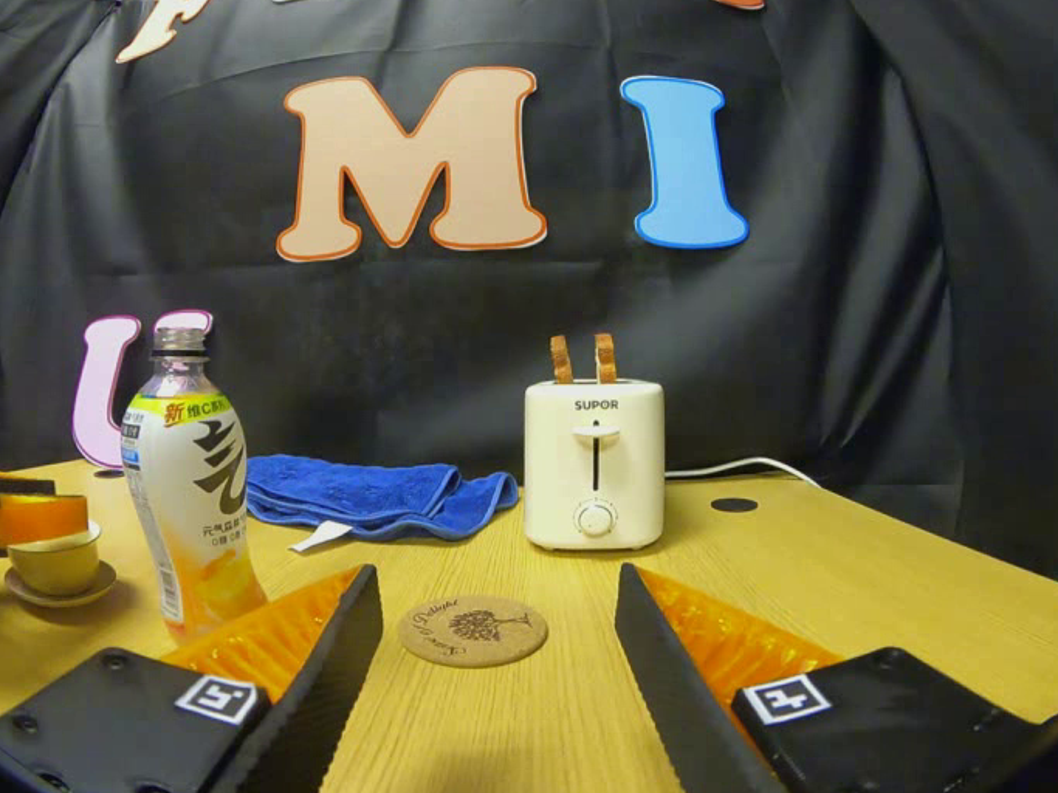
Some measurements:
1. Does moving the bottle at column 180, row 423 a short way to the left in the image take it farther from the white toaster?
yes
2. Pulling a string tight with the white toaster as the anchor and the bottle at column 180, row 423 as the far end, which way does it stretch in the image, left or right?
left
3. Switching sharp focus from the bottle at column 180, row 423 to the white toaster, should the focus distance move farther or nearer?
farther
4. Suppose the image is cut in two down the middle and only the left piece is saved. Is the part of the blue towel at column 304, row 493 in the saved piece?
yes
